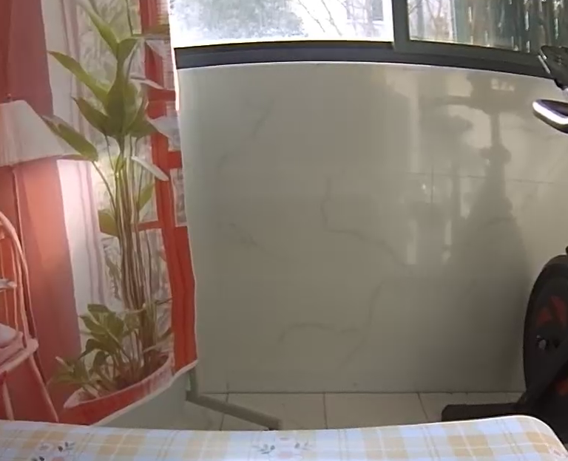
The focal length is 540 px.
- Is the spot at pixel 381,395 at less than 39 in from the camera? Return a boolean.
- false
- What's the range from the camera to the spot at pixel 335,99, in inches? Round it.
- 58 in
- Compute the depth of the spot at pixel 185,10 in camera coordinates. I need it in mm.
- 1539 mm
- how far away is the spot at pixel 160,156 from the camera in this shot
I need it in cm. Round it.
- 129 cm
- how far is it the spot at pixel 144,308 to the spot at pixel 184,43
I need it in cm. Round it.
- 81 cm
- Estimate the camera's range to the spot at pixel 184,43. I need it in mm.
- 1571 mm
